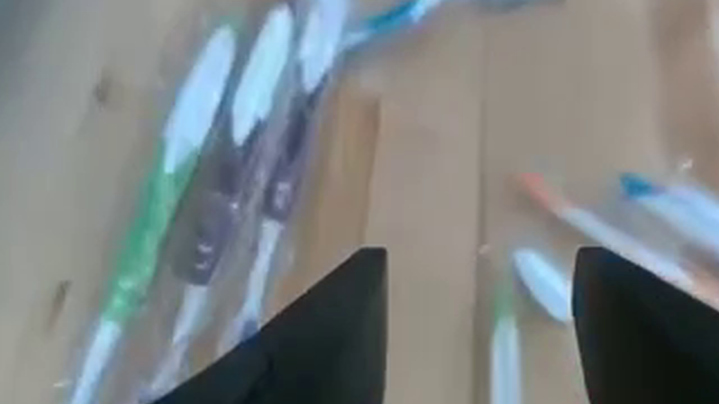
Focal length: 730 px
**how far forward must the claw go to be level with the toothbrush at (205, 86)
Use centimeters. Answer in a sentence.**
Along the tool axis, the toothbrush at (205, 86) sits beyond the tool tip by 15.2 centimeters.

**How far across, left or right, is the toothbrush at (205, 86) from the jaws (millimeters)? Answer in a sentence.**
Compared with the fingertips, the toothbrush at (205, 86) sits off to the side by 89 millimeters left.

